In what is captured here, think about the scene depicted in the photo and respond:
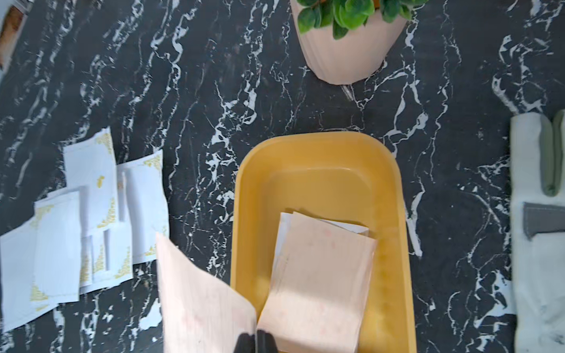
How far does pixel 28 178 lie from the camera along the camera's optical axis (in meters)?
0.415

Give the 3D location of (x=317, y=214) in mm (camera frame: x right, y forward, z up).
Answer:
(40, 319, -43)

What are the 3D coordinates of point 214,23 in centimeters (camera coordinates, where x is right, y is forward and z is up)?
(-11.2, 43.5, 22.8)

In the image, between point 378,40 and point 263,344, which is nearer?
point 263,344

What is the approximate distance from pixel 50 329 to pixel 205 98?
0.387 m

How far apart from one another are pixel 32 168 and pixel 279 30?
18.33 inches

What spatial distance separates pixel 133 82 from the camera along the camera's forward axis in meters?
0.431

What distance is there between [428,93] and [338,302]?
0.258 meters

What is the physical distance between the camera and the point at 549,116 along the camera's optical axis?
1.058 feet

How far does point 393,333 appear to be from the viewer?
0.258m

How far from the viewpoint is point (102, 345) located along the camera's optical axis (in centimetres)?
32.1

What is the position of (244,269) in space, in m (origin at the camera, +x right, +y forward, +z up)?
(-0.042, 0.277, -0.094)

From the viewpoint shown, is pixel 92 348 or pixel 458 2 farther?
pixel 458 2

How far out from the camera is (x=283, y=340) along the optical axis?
279 millimetres

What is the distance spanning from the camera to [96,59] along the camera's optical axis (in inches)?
18.06

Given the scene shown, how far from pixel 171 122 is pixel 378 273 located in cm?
34.2

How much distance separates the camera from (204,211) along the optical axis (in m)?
0.352

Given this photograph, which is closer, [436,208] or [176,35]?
[436,208]

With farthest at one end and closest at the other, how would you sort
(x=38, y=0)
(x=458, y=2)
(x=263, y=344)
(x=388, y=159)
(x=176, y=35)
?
(x=38, y=0) > (x=176, y=35) > (x=458, y=2) > (x=388, y=159) > (x=263, y=344)

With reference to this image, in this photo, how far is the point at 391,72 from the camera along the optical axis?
1.199ft

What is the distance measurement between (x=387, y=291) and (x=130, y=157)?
1.280 feet

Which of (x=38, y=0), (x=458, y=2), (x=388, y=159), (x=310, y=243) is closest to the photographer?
(x=388, y=159)

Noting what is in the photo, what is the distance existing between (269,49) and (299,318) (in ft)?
1.126
